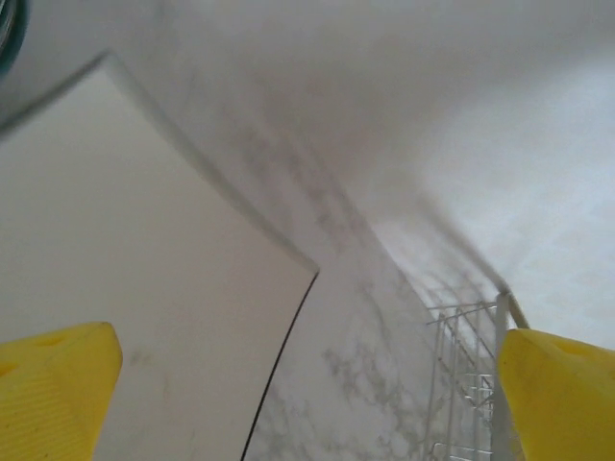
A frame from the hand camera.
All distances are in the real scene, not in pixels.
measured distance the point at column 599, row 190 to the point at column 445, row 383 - 0.32 meters
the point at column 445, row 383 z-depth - 0.52 meters
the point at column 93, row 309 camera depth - 0.21 meters
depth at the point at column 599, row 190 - 0.32 meters
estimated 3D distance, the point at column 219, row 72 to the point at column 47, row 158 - 0.17 meters
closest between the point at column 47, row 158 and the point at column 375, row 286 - the point at column 47, row 158
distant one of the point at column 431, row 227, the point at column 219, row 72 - the point at column 431, row 227
